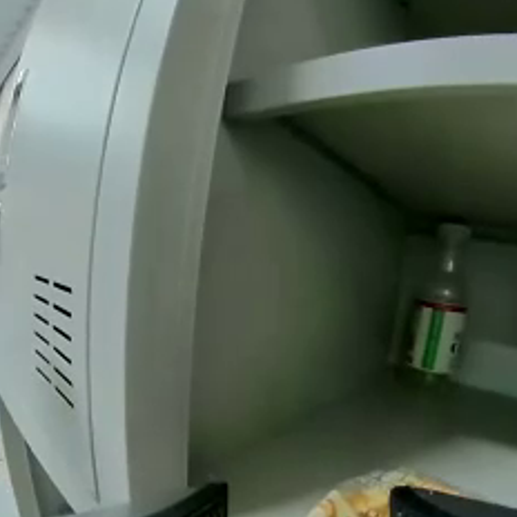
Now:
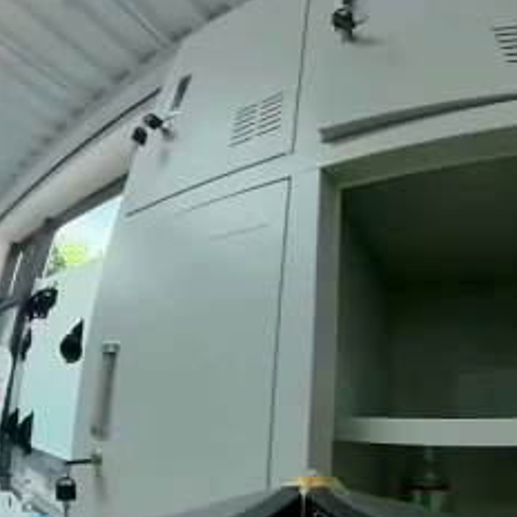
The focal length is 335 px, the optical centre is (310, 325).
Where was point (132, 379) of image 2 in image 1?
[28, 97]
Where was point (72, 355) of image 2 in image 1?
hidden
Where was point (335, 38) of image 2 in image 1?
out of view
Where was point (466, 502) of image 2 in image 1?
[490, 340]
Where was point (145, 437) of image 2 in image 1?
[25, 157]
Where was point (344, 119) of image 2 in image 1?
out of view
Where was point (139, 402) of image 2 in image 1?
[27, 118]
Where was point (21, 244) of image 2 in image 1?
hidden
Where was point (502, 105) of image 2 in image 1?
out of view
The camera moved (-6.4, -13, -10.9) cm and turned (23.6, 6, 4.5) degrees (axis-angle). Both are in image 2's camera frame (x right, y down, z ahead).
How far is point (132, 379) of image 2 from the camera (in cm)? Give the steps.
Match in image 1: (28, 97)
Lens distortion: too large to triangulate
Depth by eye ≈ 31.7 cm
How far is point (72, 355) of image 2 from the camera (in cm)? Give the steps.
Match in image 1: hidden, so can't triangulate
Depth by eye ≈ 170.2 cm
